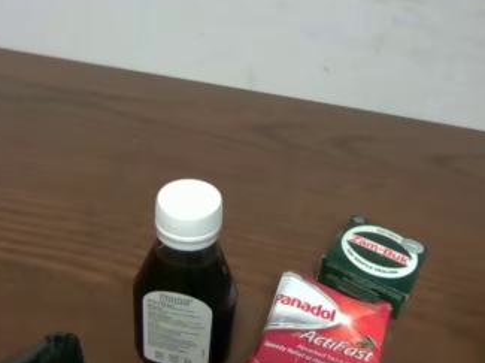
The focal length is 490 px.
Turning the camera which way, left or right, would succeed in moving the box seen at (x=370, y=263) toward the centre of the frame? right
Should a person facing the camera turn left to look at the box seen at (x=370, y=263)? yes
